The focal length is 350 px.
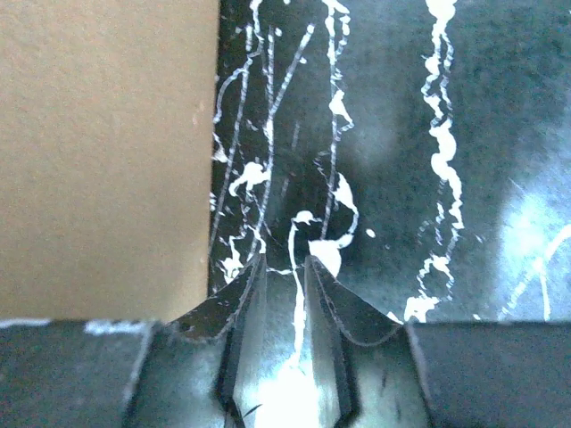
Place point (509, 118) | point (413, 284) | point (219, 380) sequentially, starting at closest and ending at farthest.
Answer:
1. point (219, 380)
2. point (509, 118)
3. point (413, 284)

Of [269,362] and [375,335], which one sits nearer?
[375,335]

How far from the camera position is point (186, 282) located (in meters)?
0.156

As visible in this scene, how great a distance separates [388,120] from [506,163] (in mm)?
42

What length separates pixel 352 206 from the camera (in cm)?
14.1

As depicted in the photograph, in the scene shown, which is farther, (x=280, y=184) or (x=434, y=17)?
(x=280, y=184)

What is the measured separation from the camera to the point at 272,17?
13.7cm

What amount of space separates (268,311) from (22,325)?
13.8 centimetres

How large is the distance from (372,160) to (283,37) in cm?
6.0

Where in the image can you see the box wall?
(107, 152)

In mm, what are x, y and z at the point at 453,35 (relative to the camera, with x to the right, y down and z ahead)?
(55, -61, 115)

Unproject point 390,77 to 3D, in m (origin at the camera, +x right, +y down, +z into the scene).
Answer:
(0.037, -0.051, 0.126)

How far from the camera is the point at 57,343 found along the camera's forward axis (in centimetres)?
3.3

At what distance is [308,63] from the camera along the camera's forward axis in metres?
0.136

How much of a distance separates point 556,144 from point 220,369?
0.121 metres

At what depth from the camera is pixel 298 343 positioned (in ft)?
0.538

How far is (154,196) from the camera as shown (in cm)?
12.7

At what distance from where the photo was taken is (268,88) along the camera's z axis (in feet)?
0.472
